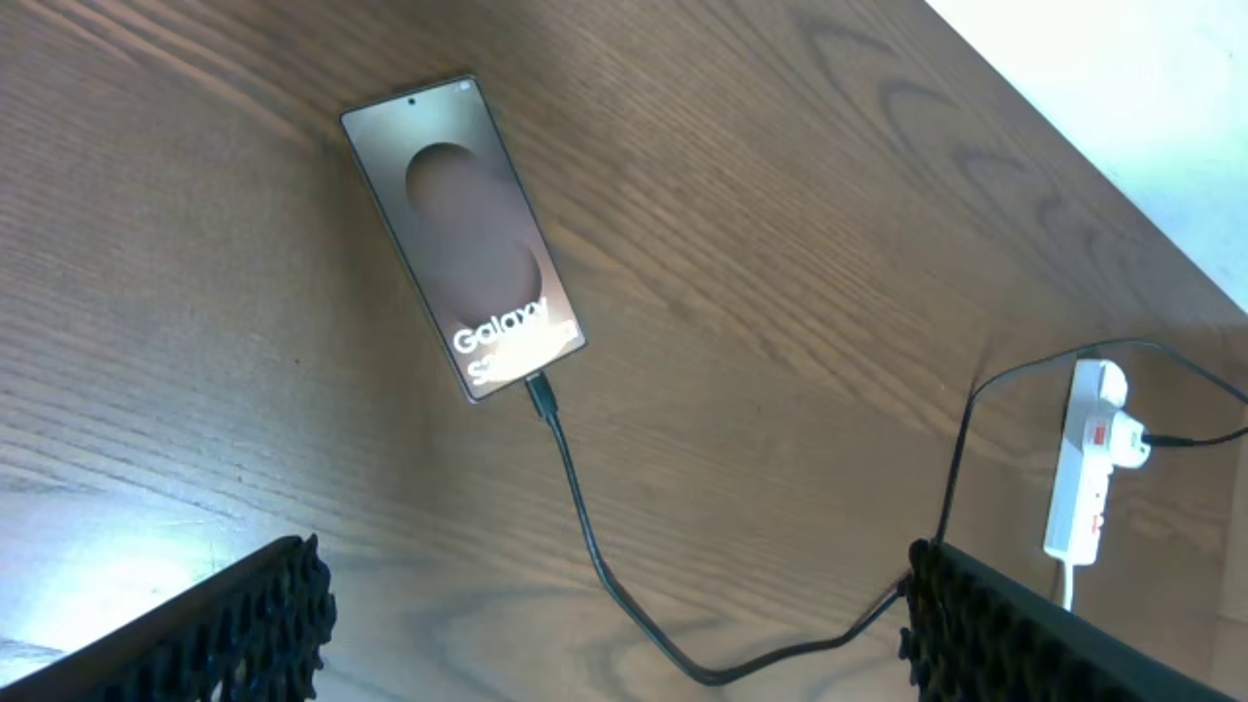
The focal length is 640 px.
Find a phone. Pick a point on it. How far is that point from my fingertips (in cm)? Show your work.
Where the fingertips would meet: pixel (624, 576), depth ≈ 9.5 cm
Phone: pixel (426, 143), depth ≈ 33.1 cm
Forward = object depth - fingertip depth = 33.1 - 9.5 = 23.6 cm
Right of the fingertips ≈ -10.6 cm
Down from the fingertips ≈ -14.3 cm
Straight-line distance = √(forward² + right² + down²) = √(23.6² + (-10.6)² + (-14.3)²) = 29.6 cm
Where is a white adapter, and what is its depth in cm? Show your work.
Position in the image: (1102, 435)
Edge pixels: (1085, 564), (1118, 366)
Size in pixels = √((1118 - 1085)² + (564 - 366)²) = 201 px
Actual size ≈ 20.5 cm
Distance from the camera = focal length × actual size / size in pixels = 640 × 20.5 / 201 = 65.3 cm
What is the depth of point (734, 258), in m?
0.441
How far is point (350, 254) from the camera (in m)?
0.321
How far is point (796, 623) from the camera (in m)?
0.470
